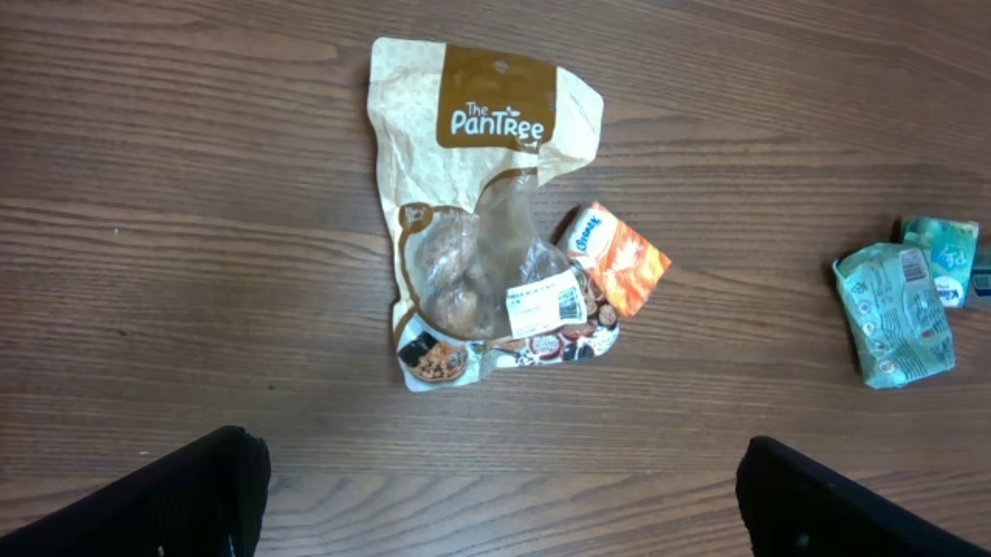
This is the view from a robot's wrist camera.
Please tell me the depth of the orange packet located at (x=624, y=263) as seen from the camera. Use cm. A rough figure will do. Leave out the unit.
35
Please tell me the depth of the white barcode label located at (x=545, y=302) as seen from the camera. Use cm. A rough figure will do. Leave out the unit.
31
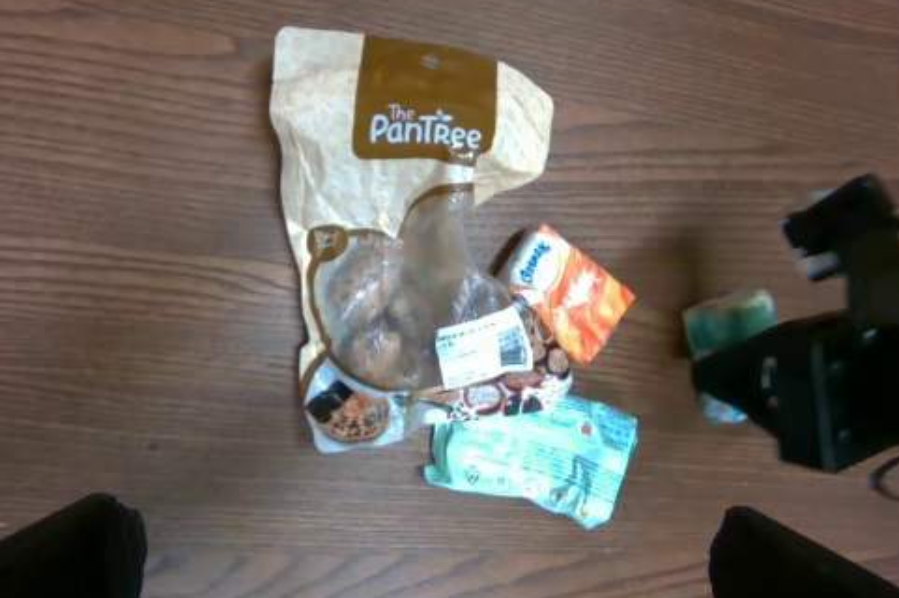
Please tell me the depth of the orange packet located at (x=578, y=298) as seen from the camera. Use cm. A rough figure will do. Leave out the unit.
35
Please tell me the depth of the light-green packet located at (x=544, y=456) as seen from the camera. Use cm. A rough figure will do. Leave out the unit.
35
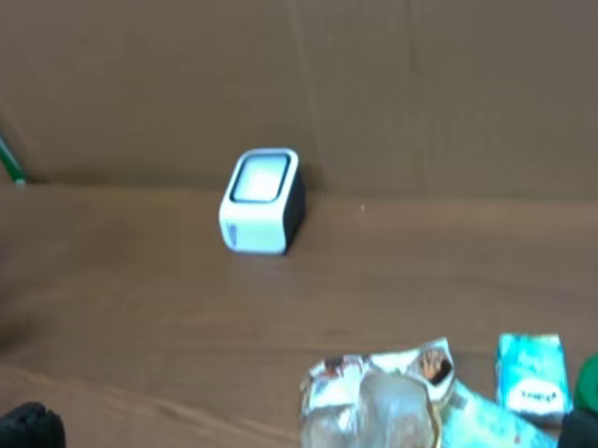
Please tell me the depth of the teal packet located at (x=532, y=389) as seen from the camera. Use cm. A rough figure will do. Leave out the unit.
40
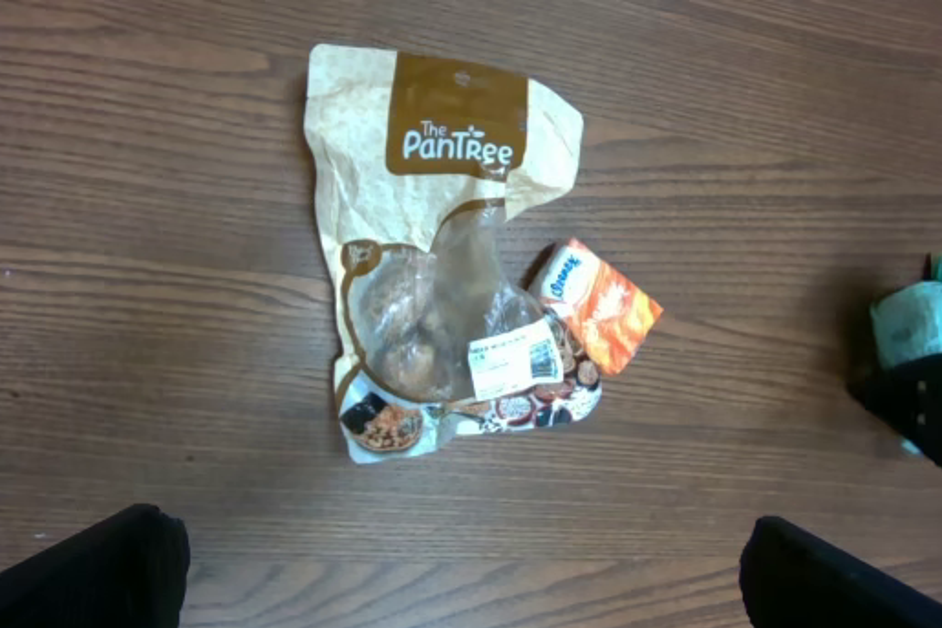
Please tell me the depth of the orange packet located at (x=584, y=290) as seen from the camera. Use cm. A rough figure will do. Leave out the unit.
35
